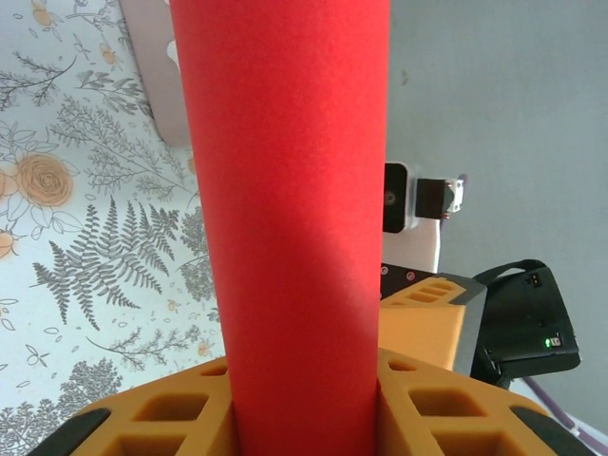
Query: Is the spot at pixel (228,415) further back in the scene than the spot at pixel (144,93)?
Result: No
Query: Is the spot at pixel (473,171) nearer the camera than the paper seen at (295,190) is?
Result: No
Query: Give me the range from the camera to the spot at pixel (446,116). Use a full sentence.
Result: The spot at pixel (446,116) lies at roughly 66.4 cm from the camera.
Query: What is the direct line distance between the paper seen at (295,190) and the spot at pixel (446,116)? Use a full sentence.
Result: As the crow flies, the paper seen at (295,190) to the spot at pixel (446,116) is 69.2 cm.
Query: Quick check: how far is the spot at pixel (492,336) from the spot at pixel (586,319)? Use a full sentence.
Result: Measured point to point, the spot at pixel (492,336) and the spot at pixel (586,319) are 50.7 cm apart.
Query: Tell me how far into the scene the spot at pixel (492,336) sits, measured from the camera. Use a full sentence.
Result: The spot at pixel (492,336) appears at a camera distance of 24.1 cm.
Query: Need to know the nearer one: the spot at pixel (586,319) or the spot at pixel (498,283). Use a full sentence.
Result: Measured from the camera, the closer of the spot at pixel (586,319) and the spot at pixel (498,283) is the spot at pixel (498,283).
